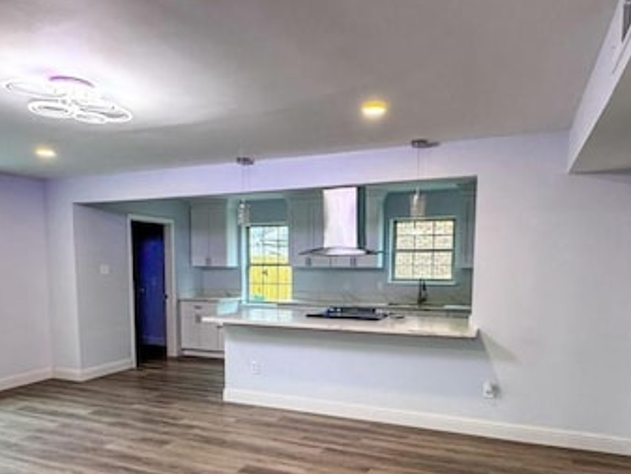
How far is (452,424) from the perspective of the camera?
3848mm

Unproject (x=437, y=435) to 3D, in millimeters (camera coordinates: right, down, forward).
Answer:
(1000, 1646, 3772)

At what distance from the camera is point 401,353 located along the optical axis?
4.08 meters

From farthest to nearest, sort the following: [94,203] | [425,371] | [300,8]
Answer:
[94,203]
[425,371]
[300,8]

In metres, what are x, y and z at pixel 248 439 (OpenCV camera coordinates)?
(-0.54, 1.64, 3.67)

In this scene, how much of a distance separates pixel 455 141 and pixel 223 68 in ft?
7.04

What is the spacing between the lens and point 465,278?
6.30 m

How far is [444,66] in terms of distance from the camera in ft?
8.33

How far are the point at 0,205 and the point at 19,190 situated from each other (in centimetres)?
30

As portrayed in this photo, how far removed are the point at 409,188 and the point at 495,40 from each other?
3570 mm

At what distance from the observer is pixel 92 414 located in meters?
4.27

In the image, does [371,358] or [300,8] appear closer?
[300,8]

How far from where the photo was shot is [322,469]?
10.2ft

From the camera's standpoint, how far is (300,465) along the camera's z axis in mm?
3166

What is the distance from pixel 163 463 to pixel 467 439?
2.34 meters

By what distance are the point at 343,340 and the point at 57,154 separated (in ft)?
9.91

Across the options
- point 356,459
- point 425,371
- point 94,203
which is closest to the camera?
point 356,459

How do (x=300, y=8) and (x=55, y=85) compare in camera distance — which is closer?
(x=300, y=8)

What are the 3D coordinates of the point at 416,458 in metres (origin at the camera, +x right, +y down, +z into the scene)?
(0.74, 1.62, 3.31)

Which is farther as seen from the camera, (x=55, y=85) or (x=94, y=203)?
(x=94, y=203)

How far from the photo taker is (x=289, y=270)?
23.5ft

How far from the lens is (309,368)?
444 cm

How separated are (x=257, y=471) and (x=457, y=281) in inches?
161
